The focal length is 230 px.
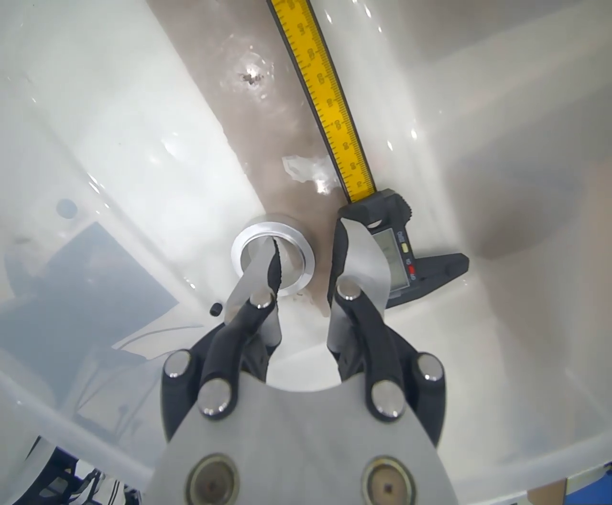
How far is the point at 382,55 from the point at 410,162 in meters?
0.050

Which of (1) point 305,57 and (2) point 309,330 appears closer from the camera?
(1) point 305,57

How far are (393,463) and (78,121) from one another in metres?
0.194

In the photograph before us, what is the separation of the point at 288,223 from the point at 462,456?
378mm

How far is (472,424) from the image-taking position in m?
0.229

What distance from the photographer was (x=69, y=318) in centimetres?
18.1

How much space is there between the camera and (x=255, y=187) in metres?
0.127

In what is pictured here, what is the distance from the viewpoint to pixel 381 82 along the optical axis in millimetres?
102

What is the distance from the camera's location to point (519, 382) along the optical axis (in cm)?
19.6

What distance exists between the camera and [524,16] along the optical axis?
8.7 centimetres

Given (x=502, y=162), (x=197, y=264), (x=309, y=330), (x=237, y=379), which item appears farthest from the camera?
(x=309, y=330)

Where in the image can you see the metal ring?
(238,252)

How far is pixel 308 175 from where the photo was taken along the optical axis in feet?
0.400

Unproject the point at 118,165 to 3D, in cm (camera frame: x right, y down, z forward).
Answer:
(-10.5, -4.4, 12.4)

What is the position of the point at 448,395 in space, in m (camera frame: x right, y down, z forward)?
(0.136, 0.144, 0.206)

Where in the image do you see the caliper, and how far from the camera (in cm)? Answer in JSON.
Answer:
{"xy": [329, 105], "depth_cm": 10.2}

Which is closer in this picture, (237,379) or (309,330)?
(237,379)

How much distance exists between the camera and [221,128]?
11.4 cm

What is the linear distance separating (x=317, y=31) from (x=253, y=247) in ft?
0.349
